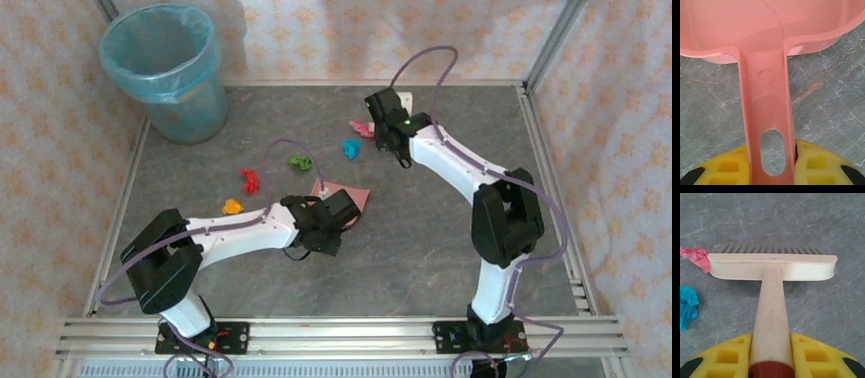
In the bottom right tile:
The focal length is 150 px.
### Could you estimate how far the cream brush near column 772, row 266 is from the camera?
~16.2 centimeters

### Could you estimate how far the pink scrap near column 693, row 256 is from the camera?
~21.5 centimeters

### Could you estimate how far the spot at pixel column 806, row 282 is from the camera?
~24.5 centimeters

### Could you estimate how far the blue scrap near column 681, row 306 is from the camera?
~20.8 centimeters

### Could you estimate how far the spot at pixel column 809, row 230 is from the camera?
~27.0 centimeters

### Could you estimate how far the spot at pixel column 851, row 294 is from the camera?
~24.7 centimeters

